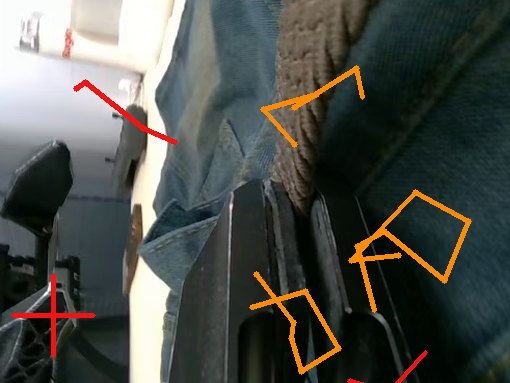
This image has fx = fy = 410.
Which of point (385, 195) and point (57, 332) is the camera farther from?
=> Point (57, 332), by depth.
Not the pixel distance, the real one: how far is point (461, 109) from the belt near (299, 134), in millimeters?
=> Estimated: 31 mm.
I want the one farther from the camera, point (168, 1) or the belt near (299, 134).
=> Point (168, 1) is the farther one.
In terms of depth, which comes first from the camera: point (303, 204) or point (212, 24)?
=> Point (303, 204), I think.
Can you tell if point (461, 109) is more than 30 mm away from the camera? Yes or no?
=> yes
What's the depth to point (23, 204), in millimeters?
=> Close to 248 mm.
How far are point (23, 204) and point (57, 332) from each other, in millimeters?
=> That's roughly 92 mm.
